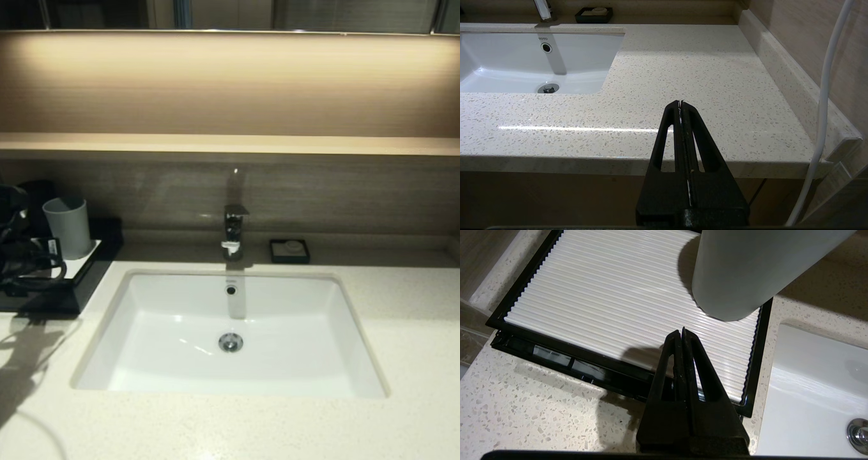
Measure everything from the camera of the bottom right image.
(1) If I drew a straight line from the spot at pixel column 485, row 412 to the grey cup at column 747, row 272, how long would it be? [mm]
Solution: 267 mm
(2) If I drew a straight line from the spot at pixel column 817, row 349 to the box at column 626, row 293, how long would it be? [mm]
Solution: 272 mm
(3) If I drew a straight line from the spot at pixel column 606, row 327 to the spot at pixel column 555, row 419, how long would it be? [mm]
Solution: 118 mm
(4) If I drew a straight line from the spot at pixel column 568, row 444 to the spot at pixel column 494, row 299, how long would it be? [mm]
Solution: 162 mm
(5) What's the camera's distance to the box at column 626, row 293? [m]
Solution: 0.175 m
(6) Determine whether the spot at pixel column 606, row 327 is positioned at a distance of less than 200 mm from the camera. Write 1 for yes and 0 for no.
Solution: 1
